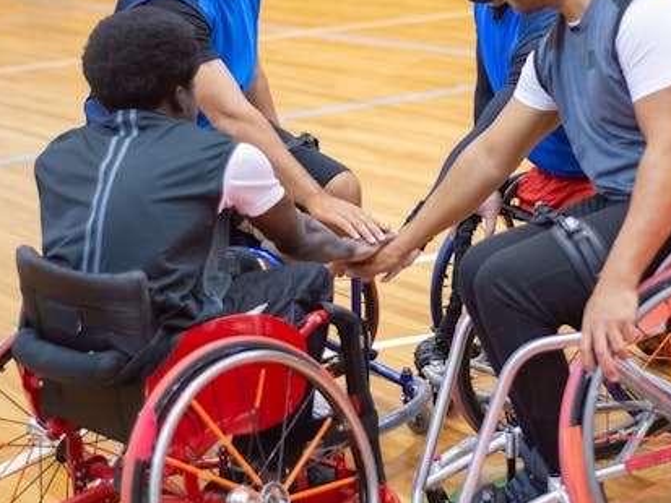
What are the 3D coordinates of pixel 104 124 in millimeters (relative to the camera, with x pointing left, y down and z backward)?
(383, -212, -2492)

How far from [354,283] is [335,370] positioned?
0.68ft

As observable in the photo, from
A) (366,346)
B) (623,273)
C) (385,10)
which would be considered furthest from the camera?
(385,10)

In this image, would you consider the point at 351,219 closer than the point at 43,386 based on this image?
No

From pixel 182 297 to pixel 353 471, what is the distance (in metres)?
0.54

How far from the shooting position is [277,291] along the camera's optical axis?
8.39 feet

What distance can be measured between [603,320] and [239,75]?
1627 millimetres

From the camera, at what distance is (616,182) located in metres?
2.52

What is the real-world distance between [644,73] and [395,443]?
1.28 metres

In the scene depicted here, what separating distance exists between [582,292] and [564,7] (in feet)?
1.60

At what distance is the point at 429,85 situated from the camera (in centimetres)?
740

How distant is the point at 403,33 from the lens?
911cm

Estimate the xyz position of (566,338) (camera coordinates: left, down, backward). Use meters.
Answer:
(-0.37, 0.14, -2.37)

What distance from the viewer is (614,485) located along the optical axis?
304cm

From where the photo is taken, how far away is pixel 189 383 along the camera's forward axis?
7.35ft

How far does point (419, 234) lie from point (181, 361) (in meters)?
0.72

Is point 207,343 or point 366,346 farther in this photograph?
point 366,346

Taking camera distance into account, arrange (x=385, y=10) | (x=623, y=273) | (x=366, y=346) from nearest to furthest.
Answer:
1. (x=623, y=273)
2. (x=366, y=346)
3. (x=385, y=10)

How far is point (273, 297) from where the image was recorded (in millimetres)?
2551

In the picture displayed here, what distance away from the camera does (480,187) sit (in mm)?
2819

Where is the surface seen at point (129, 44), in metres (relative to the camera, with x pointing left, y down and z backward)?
(0.34, -0.34, -2.44)

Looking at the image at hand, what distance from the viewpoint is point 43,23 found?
33.6ft

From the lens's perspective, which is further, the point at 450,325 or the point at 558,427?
the point at 450,325
